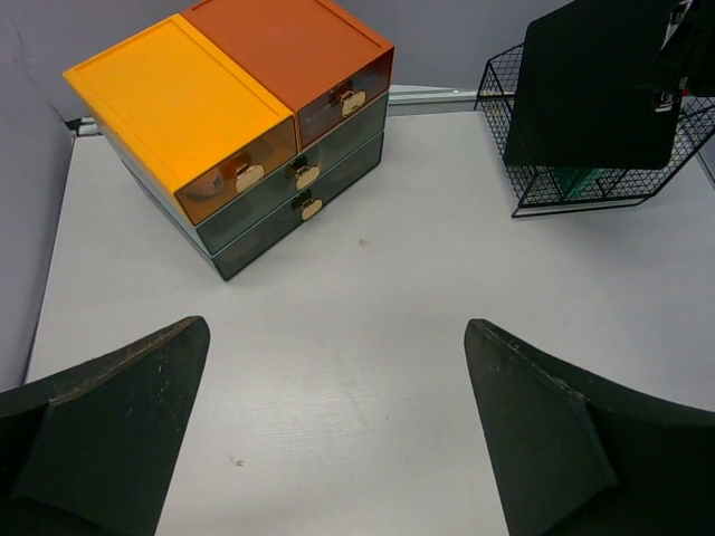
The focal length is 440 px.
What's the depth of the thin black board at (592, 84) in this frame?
55.5 centimetres
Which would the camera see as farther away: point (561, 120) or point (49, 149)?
Point (49, 149)
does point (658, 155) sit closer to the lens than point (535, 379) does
Nope
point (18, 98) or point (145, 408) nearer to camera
Point (145, 408)
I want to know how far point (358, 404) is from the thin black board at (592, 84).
51.7 centimetres
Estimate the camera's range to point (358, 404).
58.5 centimetres
